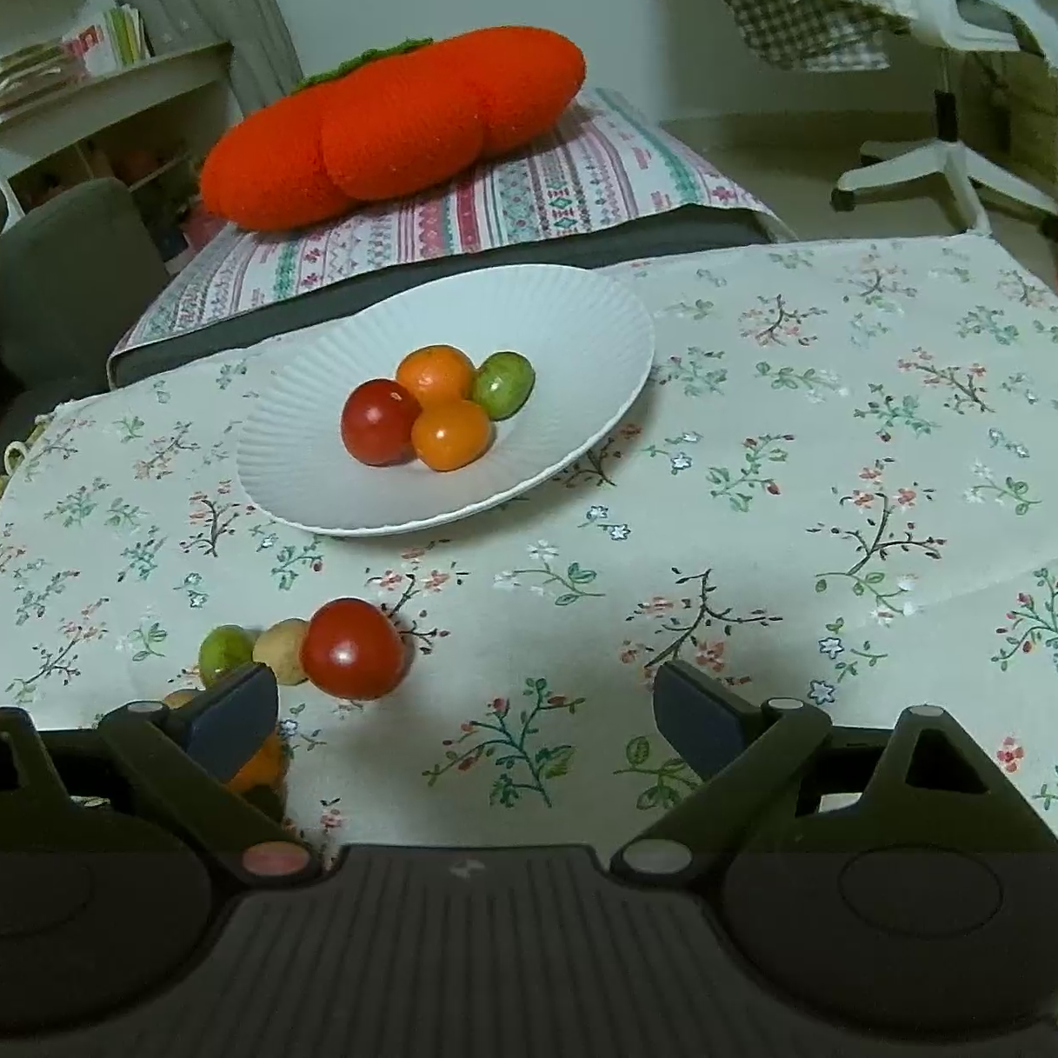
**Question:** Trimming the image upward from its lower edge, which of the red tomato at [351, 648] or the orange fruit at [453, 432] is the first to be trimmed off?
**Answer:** the red tomato

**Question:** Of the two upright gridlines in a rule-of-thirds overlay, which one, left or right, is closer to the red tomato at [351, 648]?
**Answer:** left

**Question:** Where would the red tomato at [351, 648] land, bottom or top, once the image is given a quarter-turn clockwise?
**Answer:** top

